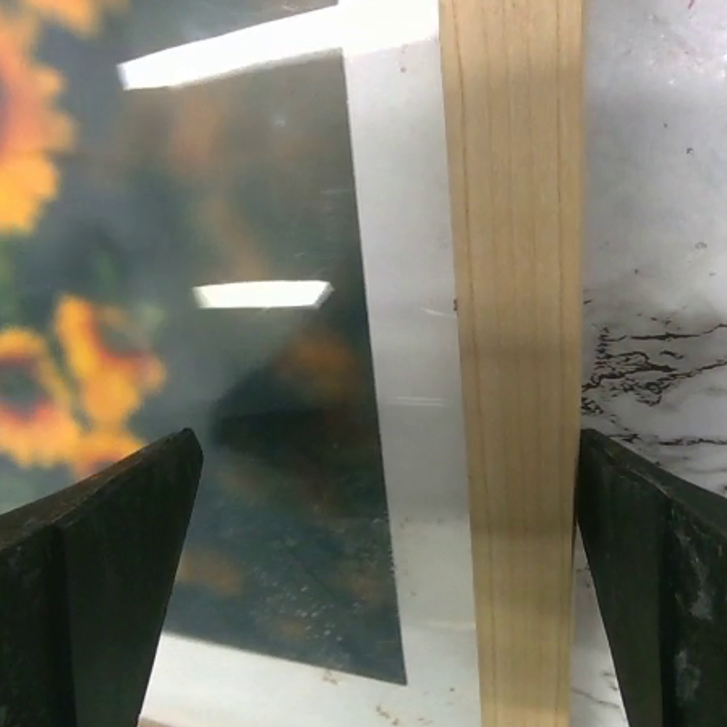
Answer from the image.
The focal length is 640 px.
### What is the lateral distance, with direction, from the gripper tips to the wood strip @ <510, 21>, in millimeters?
Something like 24 mm to the right.

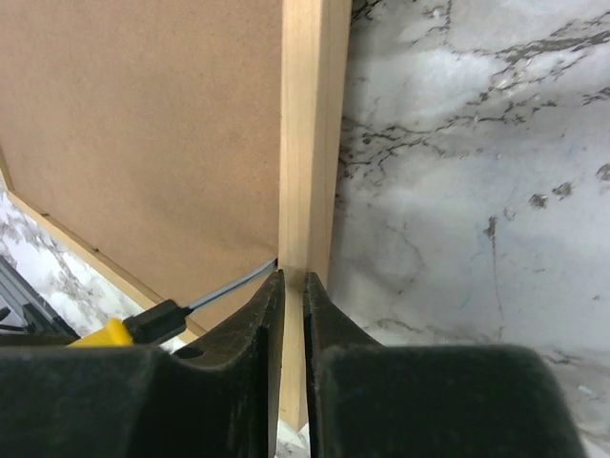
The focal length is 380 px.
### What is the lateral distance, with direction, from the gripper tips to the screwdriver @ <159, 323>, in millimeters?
Something like 44 mm to the left.

